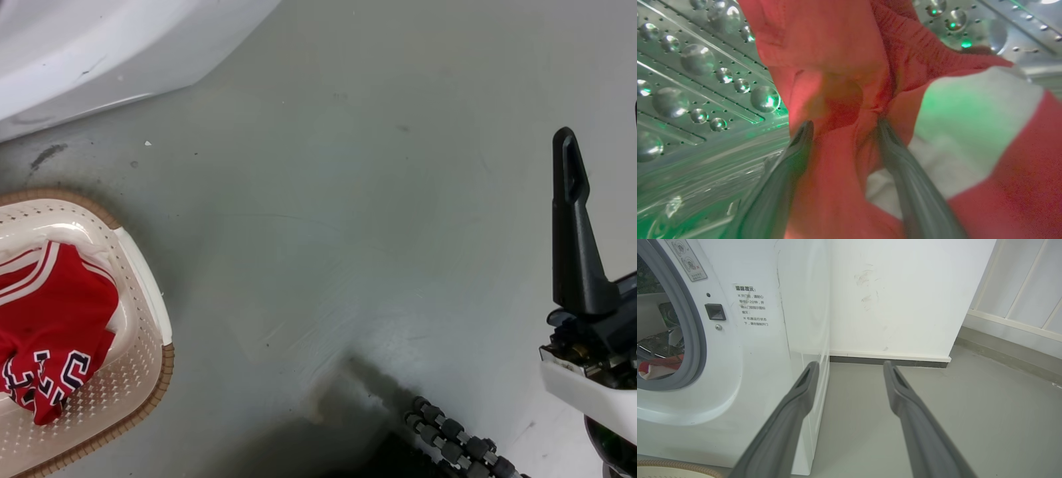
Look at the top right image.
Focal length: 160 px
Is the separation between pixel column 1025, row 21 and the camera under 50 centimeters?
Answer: yes
